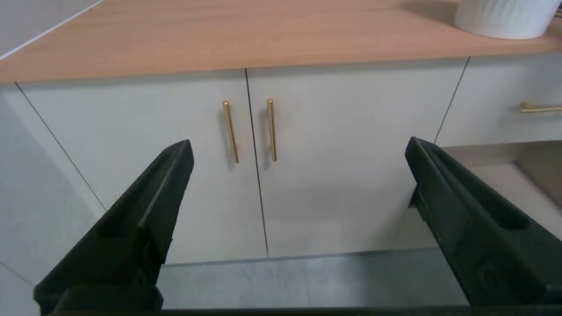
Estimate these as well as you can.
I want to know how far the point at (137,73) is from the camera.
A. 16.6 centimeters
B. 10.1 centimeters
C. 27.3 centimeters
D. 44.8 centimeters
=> D
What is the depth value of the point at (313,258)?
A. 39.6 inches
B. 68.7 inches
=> A
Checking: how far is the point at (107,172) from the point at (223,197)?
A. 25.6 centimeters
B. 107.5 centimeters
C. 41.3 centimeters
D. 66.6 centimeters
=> A
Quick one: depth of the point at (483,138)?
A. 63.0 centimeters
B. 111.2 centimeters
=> A
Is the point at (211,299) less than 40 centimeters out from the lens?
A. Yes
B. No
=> B
